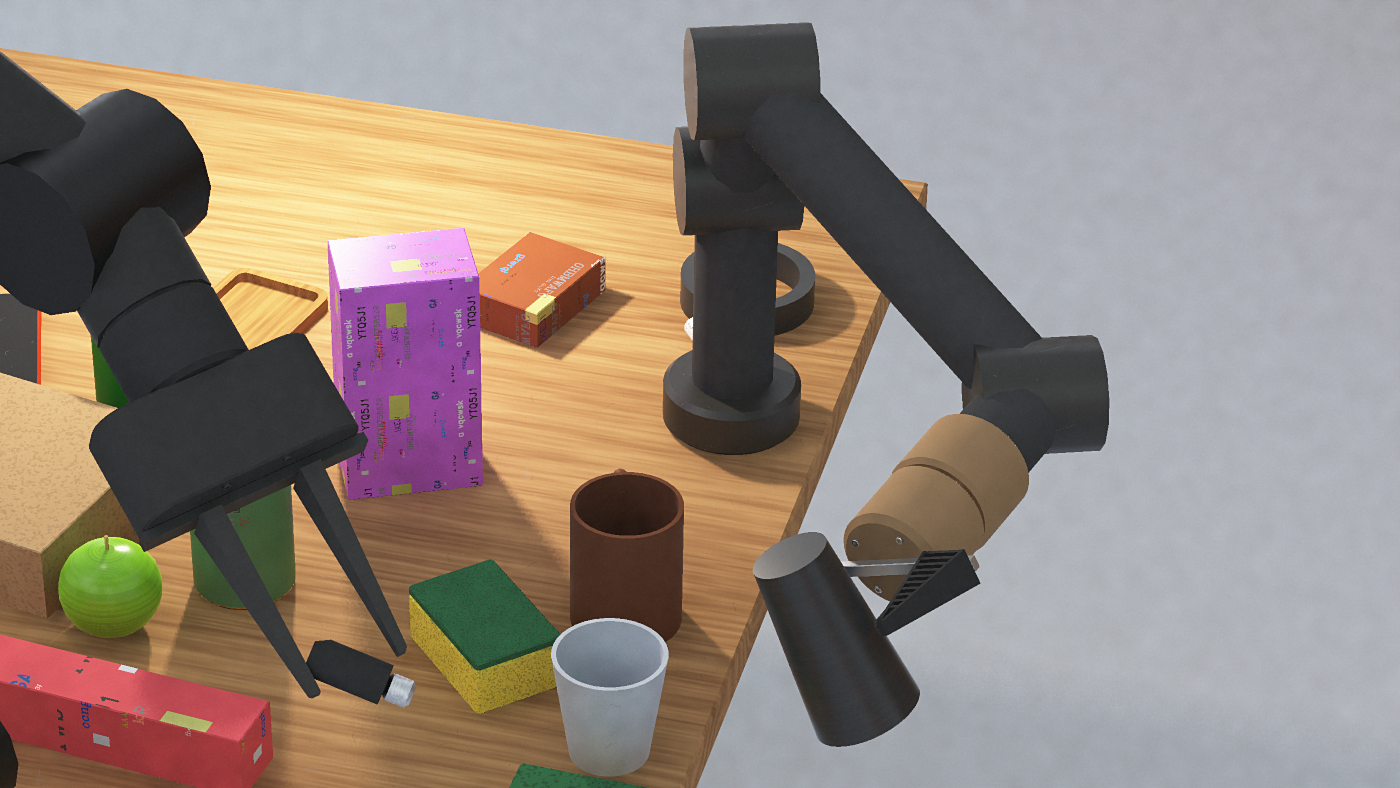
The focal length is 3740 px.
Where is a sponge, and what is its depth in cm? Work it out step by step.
Location: (483, 635)
Edges: (435, 577), (535, 694)
Size in pixels = √((535 - 435)² + (694 - 577)²) = 154 px
Real size ≈ 10.3 cm
Distance = focal length × real size / size in pixels = 3740 × 10.3 / 154 = 250.1 cm
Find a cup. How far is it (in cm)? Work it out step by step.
Location: (833, 643)
Edges: (782, 540), (879, 735)
Size in pixels = √((879 - 782)² + (735 - 540)²) = 218 px
Real size ≈ 12.7 cm
Distance = focal length × real size / size in pixels = 3740 × 12.7 / 218 = 217.9 cm
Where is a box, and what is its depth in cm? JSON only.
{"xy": [538, 288], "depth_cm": 268.3}
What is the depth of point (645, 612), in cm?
236.8
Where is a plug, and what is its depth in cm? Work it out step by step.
Location: (358, 673)
Edges: (310, 654), (412, 695)
Size in pixels = √((412 - 310)² + (695 - 654)²) = 110 px
Real size ≈ 5.3 cm
Distance = focal length × real size / size in pixels = 3740 × 5.3 / 110 = 180.2 cm
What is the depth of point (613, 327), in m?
2.696
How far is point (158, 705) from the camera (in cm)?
225.7
